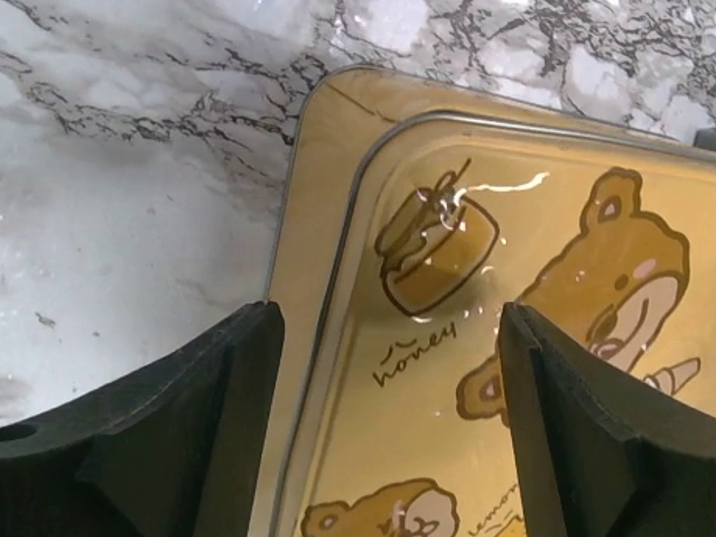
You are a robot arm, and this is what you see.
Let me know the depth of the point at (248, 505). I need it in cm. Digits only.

12.8

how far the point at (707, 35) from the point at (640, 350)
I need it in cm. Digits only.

13.9

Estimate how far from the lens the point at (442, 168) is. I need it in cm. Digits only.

13.5

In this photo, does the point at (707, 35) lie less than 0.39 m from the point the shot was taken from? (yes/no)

Yes.

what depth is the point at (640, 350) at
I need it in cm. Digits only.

19.6

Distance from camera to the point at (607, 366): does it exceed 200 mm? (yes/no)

No.

